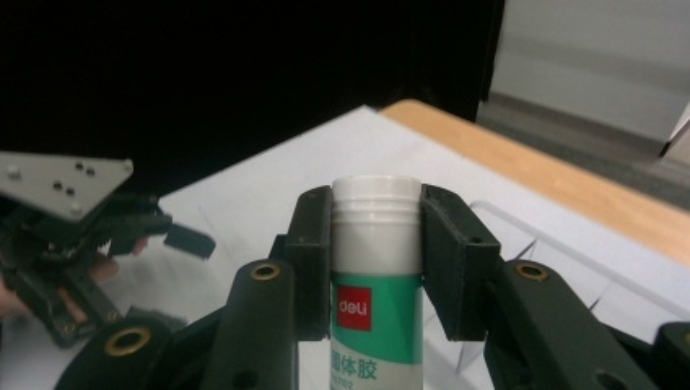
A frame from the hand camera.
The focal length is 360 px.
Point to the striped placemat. I can't answer that: there isn't a striped placemat in the photo.
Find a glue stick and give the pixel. column 375, row 268
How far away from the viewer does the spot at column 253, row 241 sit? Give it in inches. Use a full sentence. The distance between the lens and the spot at column 253, row 241 is 14.7 inches.
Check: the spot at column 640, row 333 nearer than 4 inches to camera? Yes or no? No
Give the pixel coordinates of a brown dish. No brown dish in view, so I can't say.
